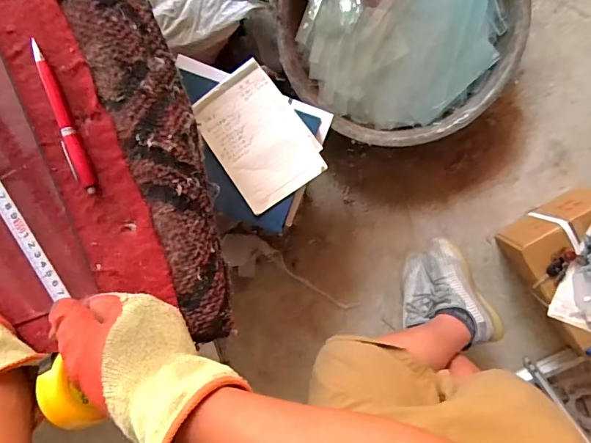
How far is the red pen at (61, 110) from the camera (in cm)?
38.4
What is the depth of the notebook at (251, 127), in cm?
87.8
